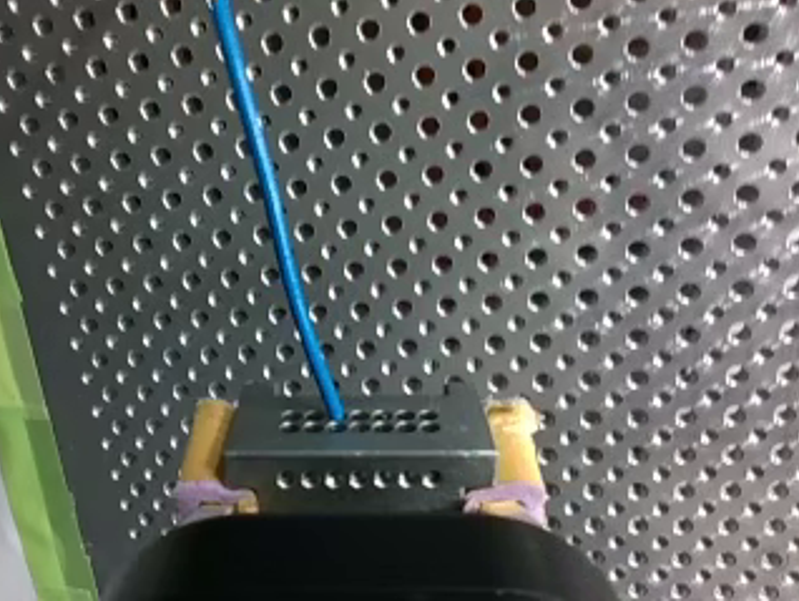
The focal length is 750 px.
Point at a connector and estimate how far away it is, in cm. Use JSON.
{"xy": [358, 456], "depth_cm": 11.1}
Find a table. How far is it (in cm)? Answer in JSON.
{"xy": [631, 250], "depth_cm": 31.7}
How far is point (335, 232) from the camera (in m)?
0.336
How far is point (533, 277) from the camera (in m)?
0.326
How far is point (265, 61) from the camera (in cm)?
31.2
